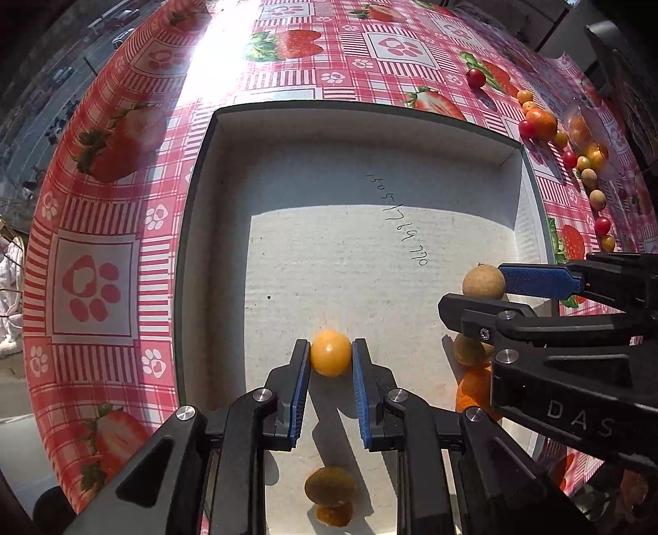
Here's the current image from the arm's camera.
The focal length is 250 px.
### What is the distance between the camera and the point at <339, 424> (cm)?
12.3 centimetres.

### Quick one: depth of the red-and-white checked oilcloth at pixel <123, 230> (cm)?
12.7 centimetres.

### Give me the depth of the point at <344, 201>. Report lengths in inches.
5.5 inches.

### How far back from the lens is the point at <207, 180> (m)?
0.116 metres.

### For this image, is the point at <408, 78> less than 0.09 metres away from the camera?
No.

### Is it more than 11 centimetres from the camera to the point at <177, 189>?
Yes.

